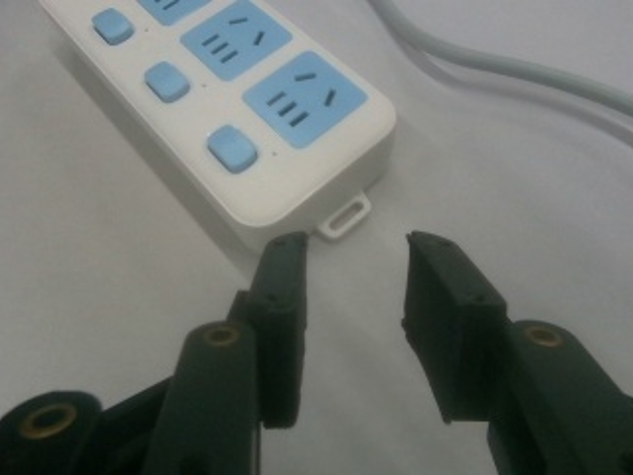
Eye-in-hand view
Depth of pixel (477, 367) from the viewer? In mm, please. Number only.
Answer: 74
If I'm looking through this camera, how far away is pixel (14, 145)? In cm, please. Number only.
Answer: 19.2
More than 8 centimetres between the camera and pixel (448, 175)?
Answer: yes
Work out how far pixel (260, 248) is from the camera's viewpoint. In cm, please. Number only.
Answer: 15.3
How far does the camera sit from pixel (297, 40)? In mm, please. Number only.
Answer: 168
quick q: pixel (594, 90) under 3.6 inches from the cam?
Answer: no
